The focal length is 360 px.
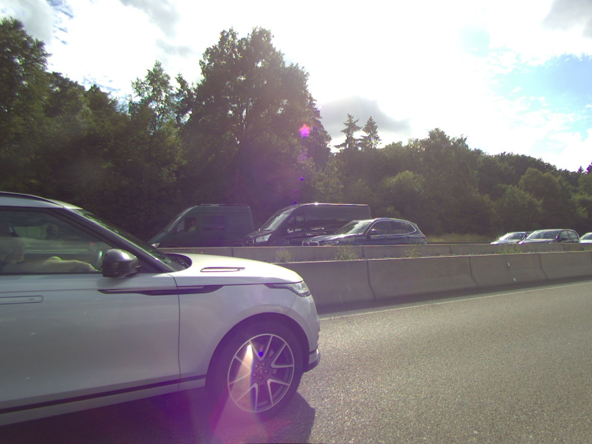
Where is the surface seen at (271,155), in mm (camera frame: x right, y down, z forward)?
(-2768, -7131, 40987)

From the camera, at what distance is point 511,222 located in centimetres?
6420

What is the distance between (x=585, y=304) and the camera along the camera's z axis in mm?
7439

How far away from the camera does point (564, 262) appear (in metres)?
12.3

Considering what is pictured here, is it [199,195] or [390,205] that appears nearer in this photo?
[199,195]

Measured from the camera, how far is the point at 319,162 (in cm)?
7001

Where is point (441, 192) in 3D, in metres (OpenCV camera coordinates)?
(29.42, -5.76, 74.71)

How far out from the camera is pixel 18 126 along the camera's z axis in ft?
101

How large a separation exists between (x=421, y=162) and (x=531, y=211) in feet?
75.9

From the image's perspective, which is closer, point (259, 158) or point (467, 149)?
point (259, 158)

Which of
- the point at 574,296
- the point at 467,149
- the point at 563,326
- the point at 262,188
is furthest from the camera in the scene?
the point at 467,149

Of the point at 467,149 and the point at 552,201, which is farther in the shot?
the point at 467,149

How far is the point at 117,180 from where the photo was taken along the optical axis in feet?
122

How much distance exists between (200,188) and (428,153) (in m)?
55.7

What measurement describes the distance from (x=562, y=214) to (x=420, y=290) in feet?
256

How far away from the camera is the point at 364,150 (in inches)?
2941

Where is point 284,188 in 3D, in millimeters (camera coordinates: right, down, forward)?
(-1625, -4501, 51755)

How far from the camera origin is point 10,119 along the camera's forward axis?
2958 cm

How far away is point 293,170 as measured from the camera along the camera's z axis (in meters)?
45.7

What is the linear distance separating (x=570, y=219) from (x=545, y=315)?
80.7 metres

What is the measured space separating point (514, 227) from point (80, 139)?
66.3 meters

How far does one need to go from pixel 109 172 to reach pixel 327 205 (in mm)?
28439

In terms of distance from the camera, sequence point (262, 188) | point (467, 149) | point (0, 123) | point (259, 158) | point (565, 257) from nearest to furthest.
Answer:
point (565, 257) < point (0, 123) < point (262, 188) < point (259, 158) < point (467, 149)
